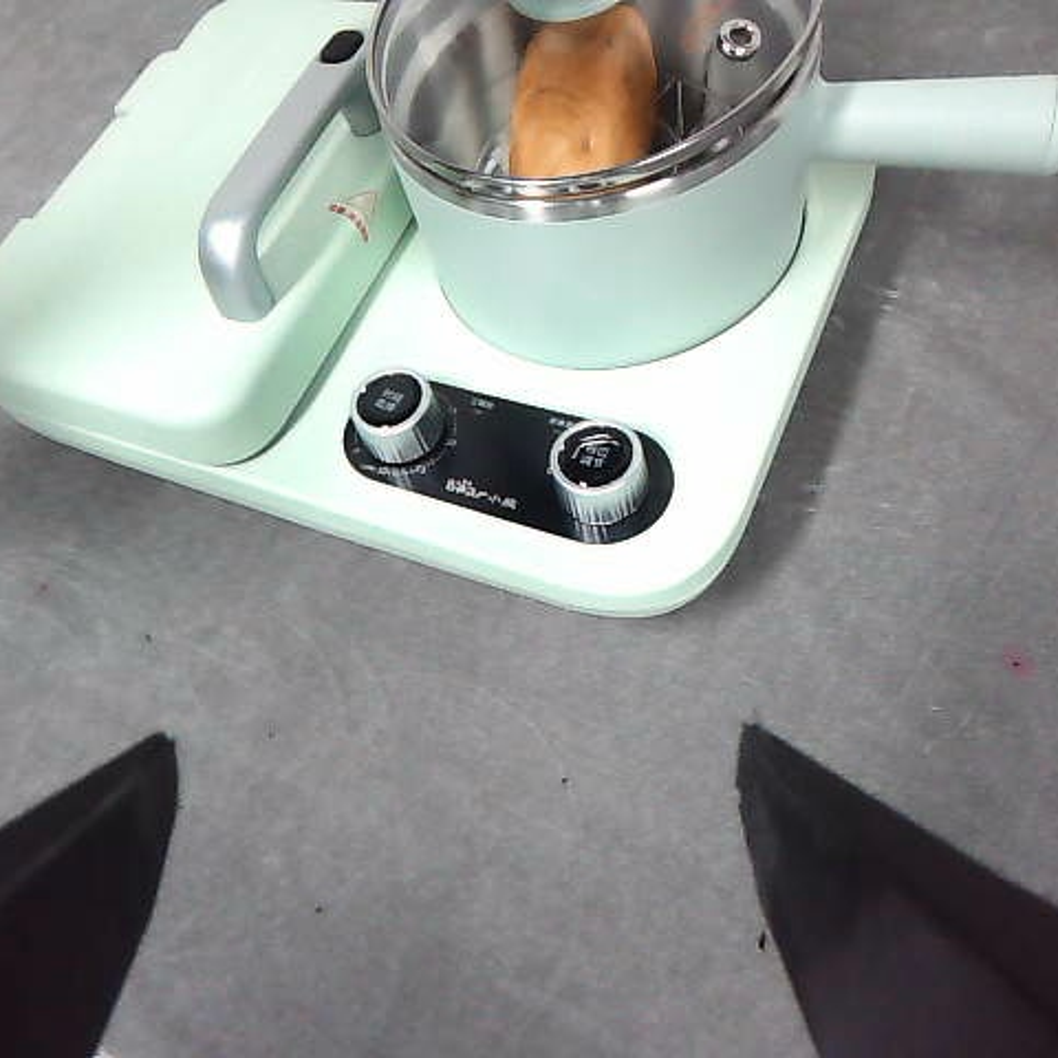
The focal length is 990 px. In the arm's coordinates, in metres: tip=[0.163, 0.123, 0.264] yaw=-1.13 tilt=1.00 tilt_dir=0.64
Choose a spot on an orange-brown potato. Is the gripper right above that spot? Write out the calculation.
Orange-brown potato: pixel (587, 82)
Going straight down, the gripper lands at: (681, 1036)
Gap right in the picture ≈ 0.018 m (measured in the arm's xy plane; from this camera angle, the point appears left of the landing spot)
Gap up in the picture ≈ 0.278 m
Picture right, in the arm's axes = (cos(yaw), sin(yaw)) = (cos(-1.13), sin(-1.13)) = (0.427, -0.904)
Picture up, in the arm's axes = (-sin(yaw), cos(yaw)) = (0.904, 0.427)
Move = gap right · picture right + gap up · picture up = 0.018 · (0.427, -0.904) + 0.278 · (0.904, 0.427) = (0.259, 0.102) m
Target = tip + move = (0.163, 0.123) + (0.259, 0.102) = (0.422, 0.225) m
Length of the move = √(0.259² + 0.102²) = 0.278 m
Lined up (within 0.02 m)? 0.278 ≥ 0.02, so no
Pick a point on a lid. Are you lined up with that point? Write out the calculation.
Lid: pixel (446, 56)
Going straight down, the gripper lands at: (681, 1036)
Gap right in the picture ≈ -0.033 m
Gap up in the picture ≈ 0.312 m
Picture right, in the arm's axes = (cos(yaw), sin(yaw)) = (cos(-1.13), sin(-1.13)) = (0.427, -0.904)
Picture up, in the arm's axes = (-sin(yaw), cos(yaw)) = (0.904, 0.427)
Move = gap right · picture right + gap up · picture up = -0.033 · (0.427, -0.904) + 0.312 · (0.904, 0.427) = (0.268, 0.163) m
Target = tip + move = (0.163, 0.123) + (0.268, 0.163) = (0.431, 0.286) m
Length of the move = √(0.268² + 0.163²) = 0.314 m
Lined up (within 0.02 m)? 0.314 ≥ 0.02, so no
